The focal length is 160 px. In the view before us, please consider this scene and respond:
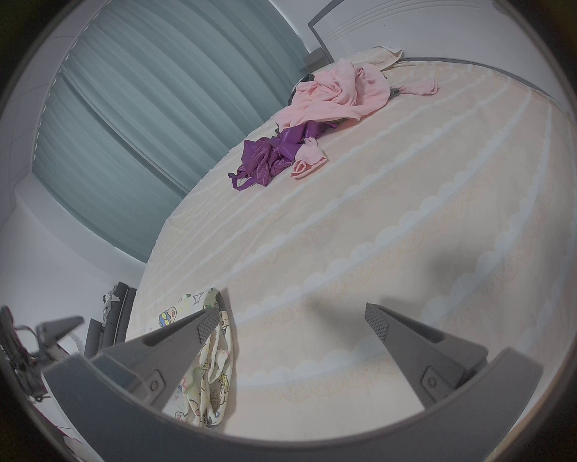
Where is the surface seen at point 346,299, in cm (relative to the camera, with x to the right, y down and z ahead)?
(5.2, 6.0, 12.6)

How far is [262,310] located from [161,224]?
198.3cm

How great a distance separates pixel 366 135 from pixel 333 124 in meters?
0.097

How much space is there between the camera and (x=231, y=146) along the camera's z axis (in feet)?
4.060

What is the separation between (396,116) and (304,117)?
0.183 meters

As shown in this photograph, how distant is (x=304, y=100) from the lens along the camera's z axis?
12.95 inches

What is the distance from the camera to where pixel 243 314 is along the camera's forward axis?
180mm

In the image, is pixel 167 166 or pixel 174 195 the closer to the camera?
pixel 167 166

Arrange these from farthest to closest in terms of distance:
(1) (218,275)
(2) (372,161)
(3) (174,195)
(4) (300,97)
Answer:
(3) (174,195) > (4) (300,97) > (1) (218,275) > (2) (372,161)

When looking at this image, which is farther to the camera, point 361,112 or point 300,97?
point 300,97

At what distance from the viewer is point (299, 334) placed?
0.131 m

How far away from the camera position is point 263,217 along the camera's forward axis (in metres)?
0.265

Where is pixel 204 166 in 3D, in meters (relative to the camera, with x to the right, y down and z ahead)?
(-0.779, -0.610, 1.287)

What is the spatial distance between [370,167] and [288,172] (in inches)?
6.45

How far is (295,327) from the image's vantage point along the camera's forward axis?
137mm

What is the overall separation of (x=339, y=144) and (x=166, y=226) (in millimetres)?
1249

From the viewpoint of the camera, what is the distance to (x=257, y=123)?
3.814 feet

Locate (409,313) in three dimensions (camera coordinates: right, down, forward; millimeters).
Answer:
(91, 61, 90)

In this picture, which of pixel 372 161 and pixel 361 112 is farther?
pixel 361 112

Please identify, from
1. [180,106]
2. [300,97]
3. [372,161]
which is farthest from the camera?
[180,106]

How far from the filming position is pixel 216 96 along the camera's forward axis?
3.065 ft

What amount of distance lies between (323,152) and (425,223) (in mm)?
224

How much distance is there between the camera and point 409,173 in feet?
0.489
